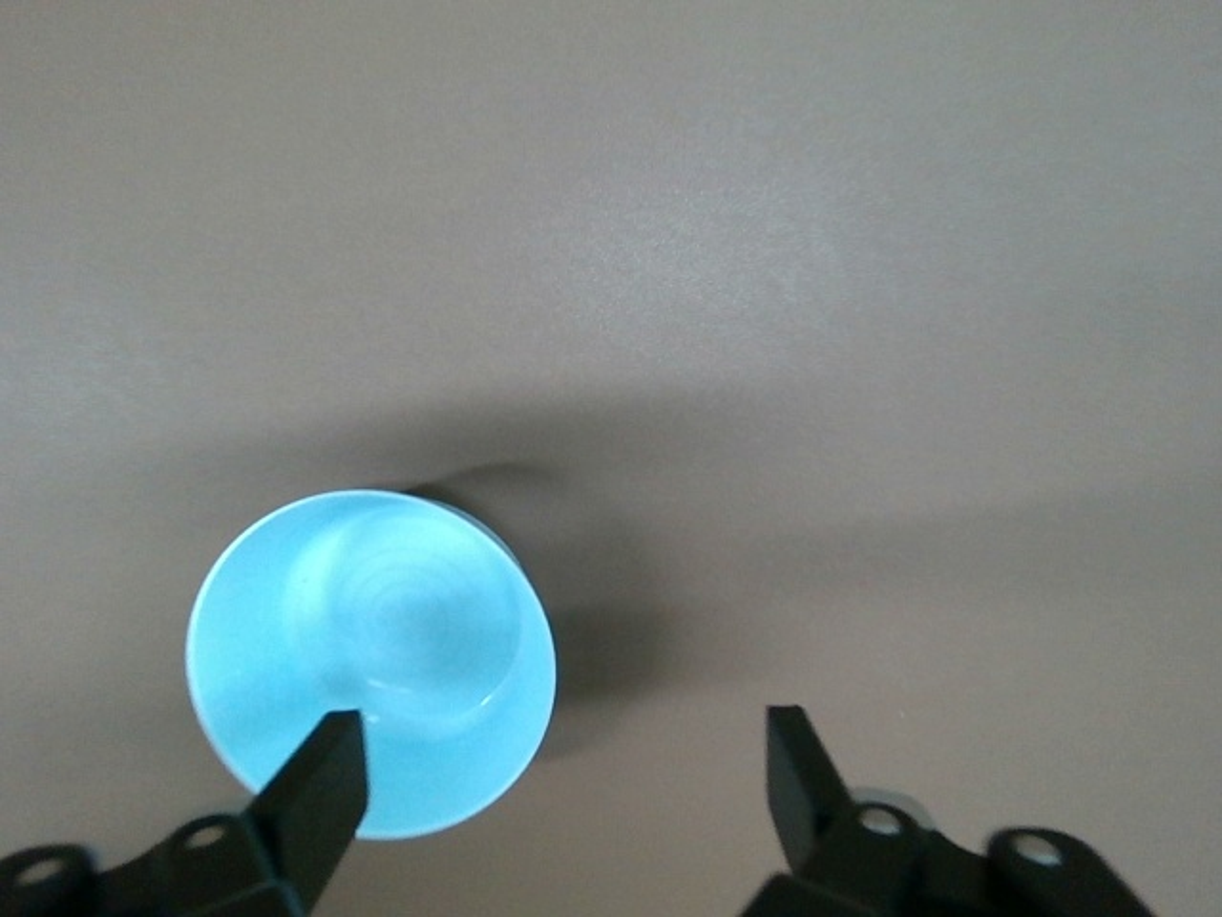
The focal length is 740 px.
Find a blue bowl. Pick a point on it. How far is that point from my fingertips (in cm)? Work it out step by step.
Where the fingertips would meet: at (567, 730), depth ≈ 16.4 cm
Blue bowl: at (375, 602), depth ≈ 28.0 cm
Ahead = object depth - fingertip depth = 28.0 - 16.4 = 11.6 cm
Right of the fingertips ≈ -8.1 cm
Down from the fingertips ≈ -0.6 cm
Straight-line distance = √(ahead² + right² + down²) = √(11.6² + (-8.1)² + (-0.6)²) = 14.2 cm
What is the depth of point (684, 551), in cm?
28.4
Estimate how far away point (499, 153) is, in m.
0.262
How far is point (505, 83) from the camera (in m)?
0.258
